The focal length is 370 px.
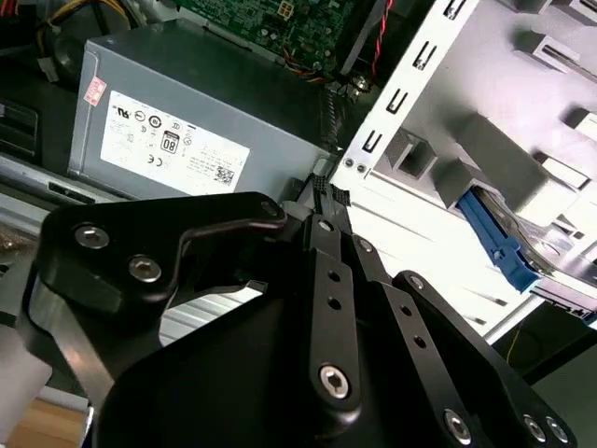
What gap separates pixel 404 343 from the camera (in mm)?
81

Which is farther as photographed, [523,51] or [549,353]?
[549,353]

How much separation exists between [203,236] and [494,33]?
1.056ft

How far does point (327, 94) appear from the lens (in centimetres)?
31.1

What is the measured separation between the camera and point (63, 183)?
0.21 m

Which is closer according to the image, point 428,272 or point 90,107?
point 90,107

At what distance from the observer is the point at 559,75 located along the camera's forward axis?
0.32 meters

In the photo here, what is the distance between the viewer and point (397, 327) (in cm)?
8.5

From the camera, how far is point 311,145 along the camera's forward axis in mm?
202

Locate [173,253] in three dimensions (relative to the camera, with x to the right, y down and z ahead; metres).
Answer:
(-0.027, 0.007, 0.079)

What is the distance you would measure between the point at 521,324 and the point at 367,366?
6.013 ft

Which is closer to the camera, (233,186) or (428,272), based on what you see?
(233,186)

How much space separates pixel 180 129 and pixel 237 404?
0.559ft

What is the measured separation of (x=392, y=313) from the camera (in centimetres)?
9.0

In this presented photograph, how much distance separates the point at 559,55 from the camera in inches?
11.45

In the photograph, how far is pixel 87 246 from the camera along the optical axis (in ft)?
0.23

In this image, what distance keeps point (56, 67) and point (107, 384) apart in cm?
35.7

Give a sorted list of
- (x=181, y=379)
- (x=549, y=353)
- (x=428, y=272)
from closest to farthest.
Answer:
1. (x=181, y=379)
2. (x=428, y=272)
3. (x=549, y=353)

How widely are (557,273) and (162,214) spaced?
0.27 metres

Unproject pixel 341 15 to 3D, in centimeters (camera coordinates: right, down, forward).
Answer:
(3.5, -16.4, 29.0)

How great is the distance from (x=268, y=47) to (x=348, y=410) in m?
0.31

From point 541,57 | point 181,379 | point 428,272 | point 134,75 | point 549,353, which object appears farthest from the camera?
point 549,353

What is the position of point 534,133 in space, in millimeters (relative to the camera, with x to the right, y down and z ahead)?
(223, -83, 342)
